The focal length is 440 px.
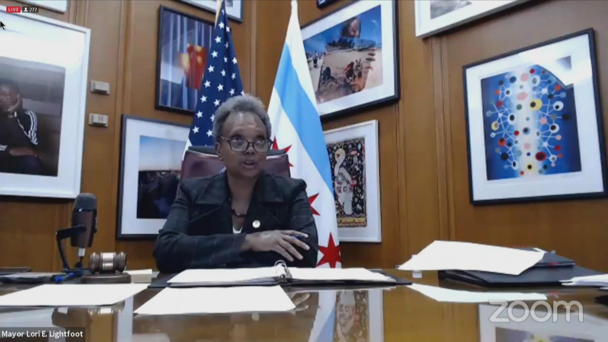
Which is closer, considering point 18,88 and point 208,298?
point 208,298

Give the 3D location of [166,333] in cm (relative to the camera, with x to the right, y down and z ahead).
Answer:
(-14, 17, 45)

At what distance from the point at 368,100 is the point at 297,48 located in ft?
1.87

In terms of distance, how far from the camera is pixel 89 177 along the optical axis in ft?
8.08

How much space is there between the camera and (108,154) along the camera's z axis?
8.34ft

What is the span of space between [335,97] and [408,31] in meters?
0.61

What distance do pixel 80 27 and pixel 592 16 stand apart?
8.20ft

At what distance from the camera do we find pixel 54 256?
7.63ft

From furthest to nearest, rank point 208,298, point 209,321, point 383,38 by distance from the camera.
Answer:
point 383,38 → point 208,298 → point 209,321

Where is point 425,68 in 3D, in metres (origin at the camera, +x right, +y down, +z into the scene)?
(0.65, -0.54, 2.36)

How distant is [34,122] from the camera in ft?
7.50

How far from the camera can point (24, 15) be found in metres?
2.28

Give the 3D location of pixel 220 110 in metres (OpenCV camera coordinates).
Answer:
(-0.37, -0.27, 1.95)

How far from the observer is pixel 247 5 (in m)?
3.36

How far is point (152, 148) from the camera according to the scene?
2682 millimetres

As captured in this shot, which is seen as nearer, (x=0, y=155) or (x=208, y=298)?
(x=208, y=298)

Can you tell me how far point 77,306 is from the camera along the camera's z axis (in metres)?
0.62

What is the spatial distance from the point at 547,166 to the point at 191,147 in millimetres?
1556

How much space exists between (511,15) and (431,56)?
434 mm

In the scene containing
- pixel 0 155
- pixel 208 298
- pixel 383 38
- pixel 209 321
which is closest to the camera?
pixel 209 321

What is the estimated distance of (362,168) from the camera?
2.61m

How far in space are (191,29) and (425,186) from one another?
6.09 feet

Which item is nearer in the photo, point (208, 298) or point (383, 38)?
point (208, 298)
